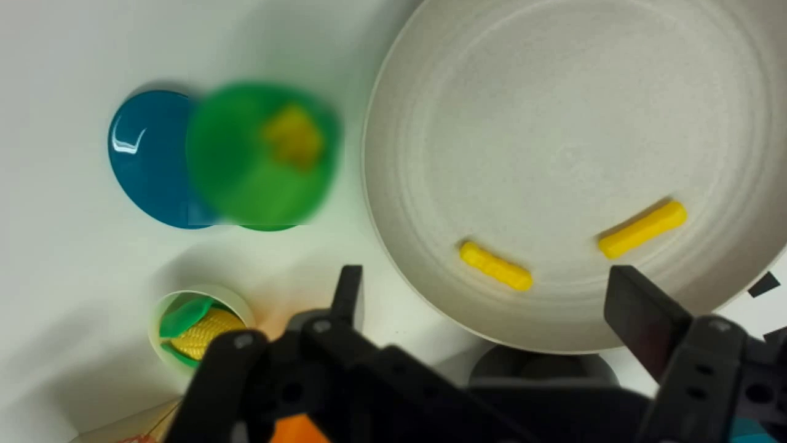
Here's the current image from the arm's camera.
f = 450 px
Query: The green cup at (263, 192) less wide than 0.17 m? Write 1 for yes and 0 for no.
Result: 1
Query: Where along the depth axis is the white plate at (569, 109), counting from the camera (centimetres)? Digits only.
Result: 26.9
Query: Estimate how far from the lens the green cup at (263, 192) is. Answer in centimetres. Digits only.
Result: 26.3
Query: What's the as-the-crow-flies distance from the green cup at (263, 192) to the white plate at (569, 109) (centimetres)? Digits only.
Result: 18.8
